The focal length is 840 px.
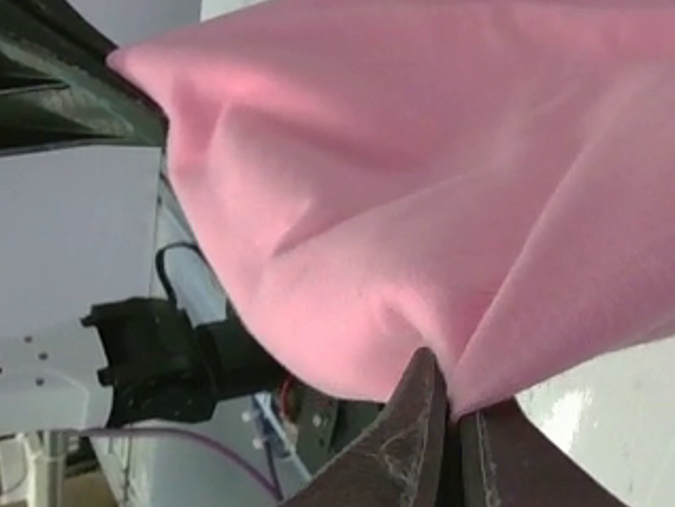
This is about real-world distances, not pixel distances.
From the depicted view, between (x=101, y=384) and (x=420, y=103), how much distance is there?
407 mm

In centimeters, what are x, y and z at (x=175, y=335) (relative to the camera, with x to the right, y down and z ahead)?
(-11.3, 5.8, 61.9)

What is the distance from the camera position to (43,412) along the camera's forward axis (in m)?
0.567

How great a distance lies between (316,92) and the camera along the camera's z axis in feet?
0.770

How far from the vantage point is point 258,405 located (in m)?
0.748

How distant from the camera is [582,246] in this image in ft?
0.467

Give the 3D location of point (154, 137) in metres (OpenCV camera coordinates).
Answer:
(-0.060, -0.039, 0.290)

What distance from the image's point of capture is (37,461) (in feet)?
5.009

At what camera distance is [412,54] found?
0.247m

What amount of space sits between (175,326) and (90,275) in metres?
0.361

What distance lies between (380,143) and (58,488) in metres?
1.496

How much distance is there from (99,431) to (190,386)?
0.066 meters

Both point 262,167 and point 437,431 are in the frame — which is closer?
point 437,431

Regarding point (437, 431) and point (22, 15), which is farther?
point (22, 15)

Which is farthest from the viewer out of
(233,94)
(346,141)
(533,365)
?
(233,94)

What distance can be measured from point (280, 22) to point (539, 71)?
0.084 m

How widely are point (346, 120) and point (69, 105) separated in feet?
0.372

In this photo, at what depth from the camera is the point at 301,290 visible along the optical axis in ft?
0.625

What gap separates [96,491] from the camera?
5.089 ft

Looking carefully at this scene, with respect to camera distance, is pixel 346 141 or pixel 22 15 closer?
pixel 346 141

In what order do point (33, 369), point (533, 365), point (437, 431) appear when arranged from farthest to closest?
point (33, 369), point (533, 365), point (437, 431)

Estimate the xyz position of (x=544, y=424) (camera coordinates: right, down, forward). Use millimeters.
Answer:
(109, 90, 427)

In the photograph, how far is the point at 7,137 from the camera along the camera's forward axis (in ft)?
1.022
